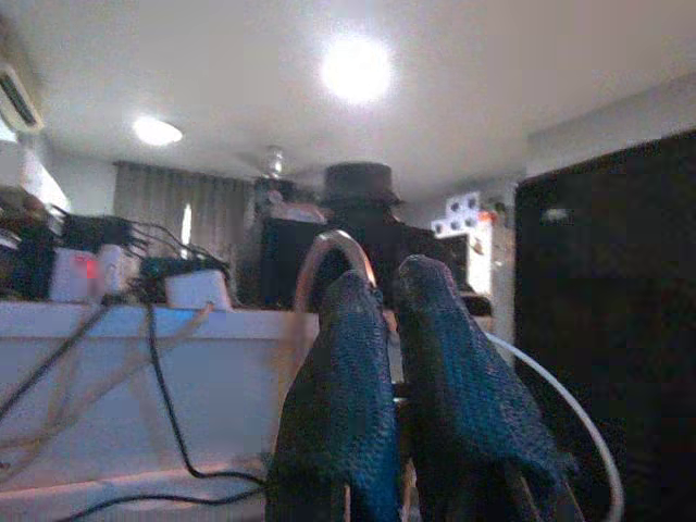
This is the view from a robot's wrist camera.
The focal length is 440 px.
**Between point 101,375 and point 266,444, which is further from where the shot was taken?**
Point 266,444 is the farther one.

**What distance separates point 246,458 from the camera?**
Point 246,458 sits about 53.7 cm away.

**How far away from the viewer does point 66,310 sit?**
Depth: 44.5 cm.

